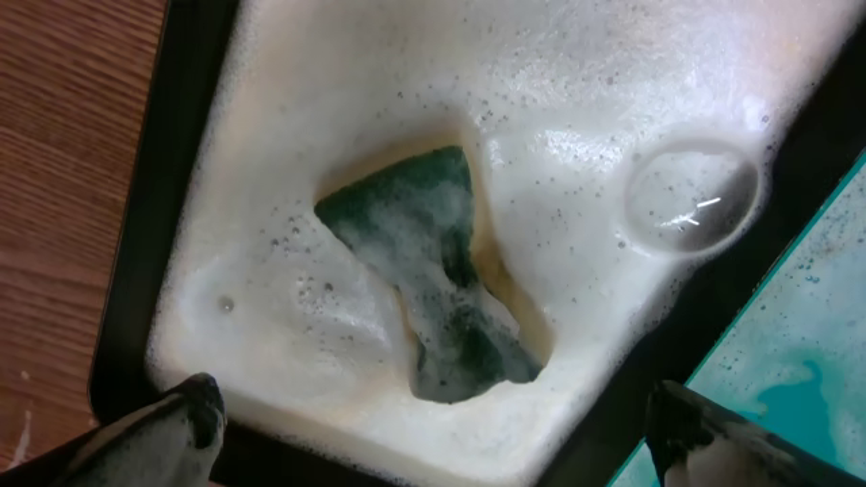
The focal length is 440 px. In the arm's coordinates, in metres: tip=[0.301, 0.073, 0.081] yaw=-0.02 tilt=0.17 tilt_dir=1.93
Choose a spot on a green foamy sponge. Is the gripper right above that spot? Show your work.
Green foamy sponge: at (433, 283)
Going straight down, the gripper lands at: (443, 293)
Offset right in the image ≈ -0.004 m
Offset up in the image ≈ 0.004 m
Image right, in the arm's axes = (cos(yaw), sin(yaw)) = (cos(-0.02), sin(-0.02)) = (1.000, -0.020)
Image up, in the arm's axes = (-sin(yaw), cos(yaw)) = (0.020, 1.000)
Move = offset right * image right + offset up * image up = -0.004 * (1.000, -0.020) + 0.004 * (0.020, 1.000) = (-0.004, 0.004) m
New position = tip + move = (0.301, 0.073) + (-0.004, 0.004) = (0.297, 0.077) m
Length of the move = sqrt((-0.004)^2 + 0.004^2) = 0.006 m
Lined up (within 0.02 m)? 0.006 < 0.02, so yes
